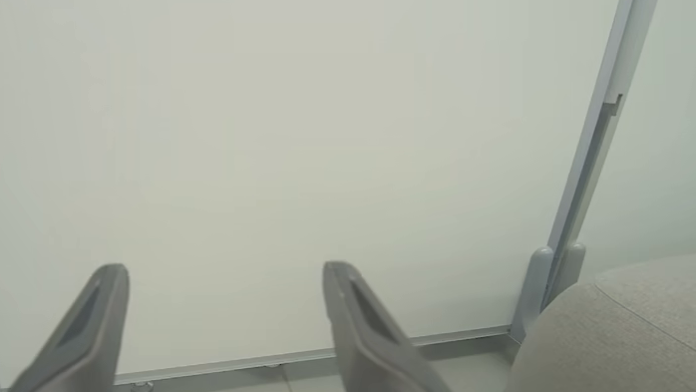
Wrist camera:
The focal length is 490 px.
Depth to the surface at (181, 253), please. About 67.1 cm.
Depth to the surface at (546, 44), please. About 80.7 cm.
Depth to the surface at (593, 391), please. About 57.1 cm.
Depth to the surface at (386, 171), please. About 76.7 cm.
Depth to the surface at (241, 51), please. About 61.4 cm.
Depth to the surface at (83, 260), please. About 60.9 cm.
